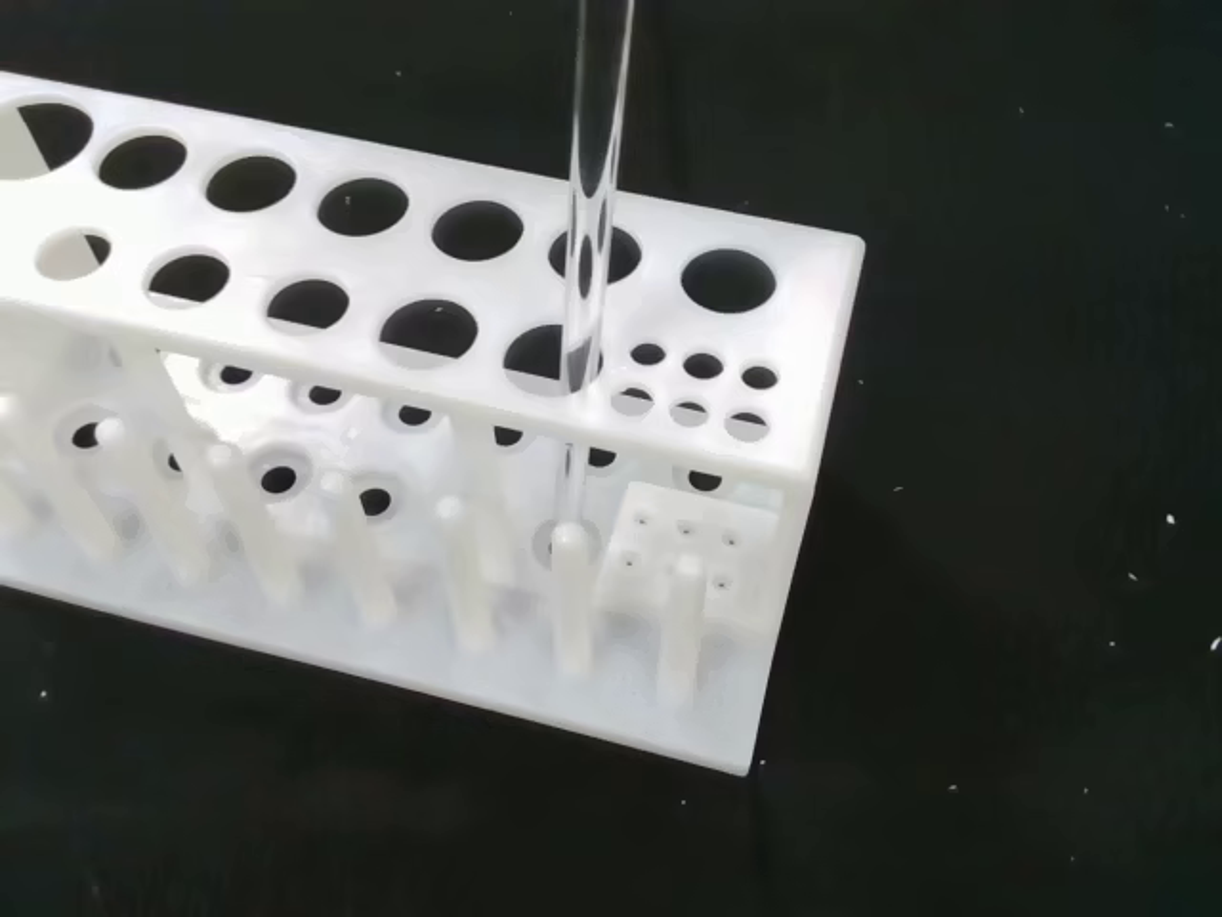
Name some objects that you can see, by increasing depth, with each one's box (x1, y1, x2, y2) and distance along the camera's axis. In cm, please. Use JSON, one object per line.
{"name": "clear glass rod", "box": [556, 0, 634, 522], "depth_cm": 17.9}
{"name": "white test tube rack", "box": [0, 75, 863, 774], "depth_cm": 35.1}

